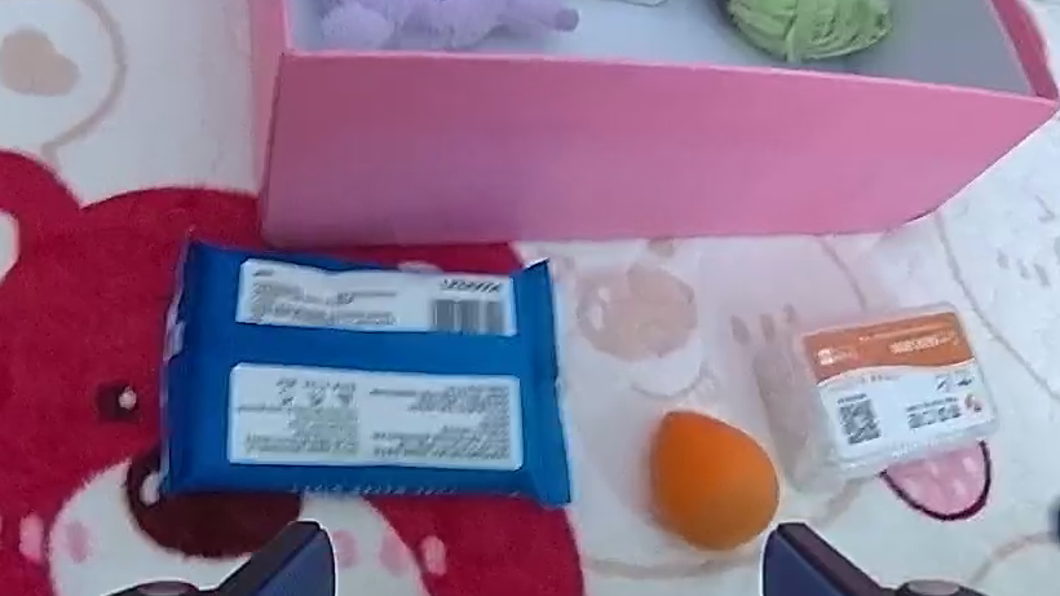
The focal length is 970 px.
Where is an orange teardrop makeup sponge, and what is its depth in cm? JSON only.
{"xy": [715, 482], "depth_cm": 30.9}
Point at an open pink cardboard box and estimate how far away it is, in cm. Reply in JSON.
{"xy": [635, 153], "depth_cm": 30.4}
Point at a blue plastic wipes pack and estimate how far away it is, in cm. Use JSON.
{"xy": [366, 388], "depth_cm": 29.3}
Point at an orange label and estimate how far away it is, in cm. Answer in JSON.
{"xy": [887, 405], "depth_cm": 34.0}
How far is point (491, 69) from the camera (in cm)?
24.7
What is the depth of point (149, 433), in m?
0.281
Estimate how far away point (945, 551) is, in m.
0.353
